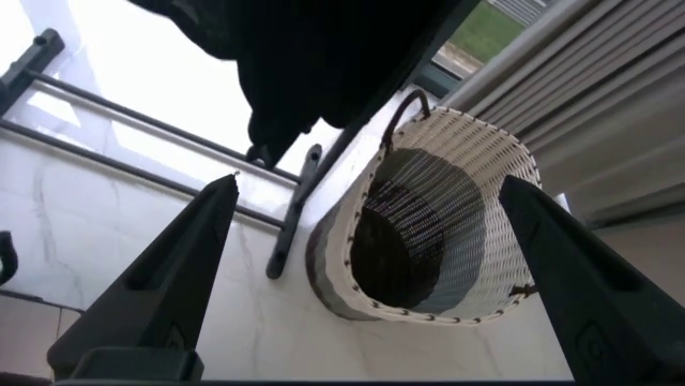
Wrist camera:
In the actual world, the spot at (664, 228) is how far from the spot at (600, 152) in cm? Leave out the unit.
34.5
In the actual world, the spot at (293, 82) is how far from the spot at (169, 70) in cm? Leave out the unit.
66.5
In the actual world, the spot at (285, 62) is how far from the spot at (427, 31) in cm? Leave out the unit.
17.8
Compute the depth of the spot at (427, 31) in camera coordinates. I need it in cm. Leave out the unit.
42.2
